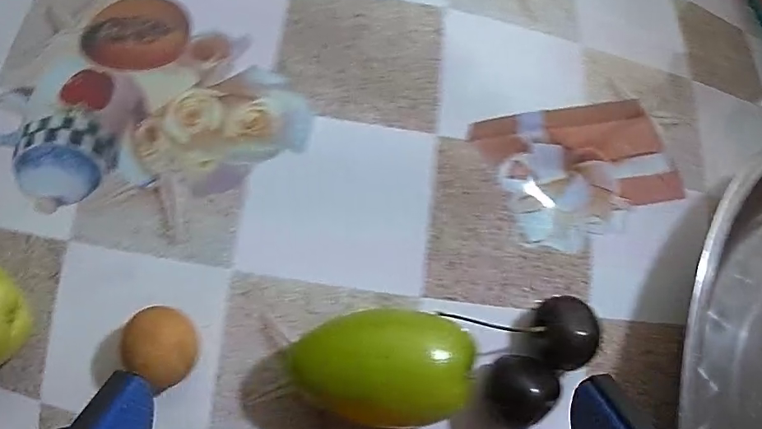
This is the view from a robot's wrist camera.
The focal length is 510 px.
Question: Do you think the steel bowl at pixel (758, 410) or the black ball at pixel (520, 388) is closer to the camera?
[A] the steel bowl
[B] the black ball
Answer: B

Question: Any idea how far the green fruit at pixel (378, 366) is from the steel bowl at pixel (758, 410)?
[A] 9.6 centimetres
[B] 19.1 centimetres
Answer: B

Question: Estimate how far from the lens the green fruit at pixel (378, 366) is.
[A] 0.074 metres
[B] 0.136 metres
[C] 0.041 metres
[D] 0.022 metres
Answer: B

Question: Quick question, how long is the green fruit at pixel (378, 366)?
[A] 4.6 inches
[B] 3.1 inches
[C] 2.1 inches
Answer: C

